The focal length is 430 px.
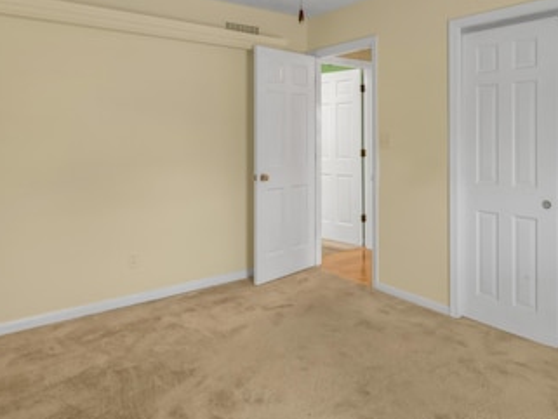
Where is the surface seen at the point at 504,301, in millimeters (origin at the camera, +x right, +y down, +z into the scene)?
(1589, 614, 3150)

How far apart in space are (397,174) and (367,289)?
3.51 ft

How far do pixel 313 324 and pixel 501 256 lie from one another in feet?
4.66

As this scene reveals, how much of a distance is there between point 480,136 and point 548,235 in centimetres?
79

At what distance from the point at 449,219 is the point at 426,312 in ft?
2.45

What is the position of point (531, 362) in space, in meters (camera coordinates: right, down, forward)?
(1.51, 0.89, 2.74)

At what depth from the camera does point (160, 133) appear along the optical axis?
11.9ft

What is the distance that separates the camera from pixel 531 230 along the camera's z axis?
296 cm

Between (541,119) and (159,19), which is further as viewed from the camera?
(159,19)

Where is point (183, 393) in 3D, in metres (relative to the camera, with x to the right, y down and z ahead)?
(-0.50, 0.95, 2.47)

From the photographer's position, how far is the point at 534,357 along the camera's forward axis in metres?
2.81

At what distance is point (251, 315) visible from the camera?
136 inches

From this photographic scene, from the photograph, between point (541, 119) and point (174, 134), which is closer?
point (541, 119)

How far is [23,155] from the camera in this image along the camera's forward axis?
3053mm

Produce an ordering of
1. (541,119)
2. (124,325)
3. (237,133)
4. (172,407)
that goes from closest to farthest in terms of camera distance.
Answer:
(172,407) → (541,119) → (124,325) → (237,133)

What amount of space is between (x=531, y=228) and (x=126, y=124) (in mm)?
3081

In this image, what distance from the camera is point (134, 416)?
2292 mm

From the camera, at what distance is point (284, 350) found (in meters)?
2.93

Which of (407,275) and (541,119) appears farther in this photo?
(407,275)

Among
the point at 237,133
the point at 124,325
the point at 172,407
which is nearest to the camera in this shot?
the point at 172,407

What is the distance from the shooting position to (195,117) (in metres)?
3.79

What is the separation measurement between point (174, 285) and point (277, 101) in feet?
6.18

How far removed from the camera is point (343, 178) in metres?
5.55
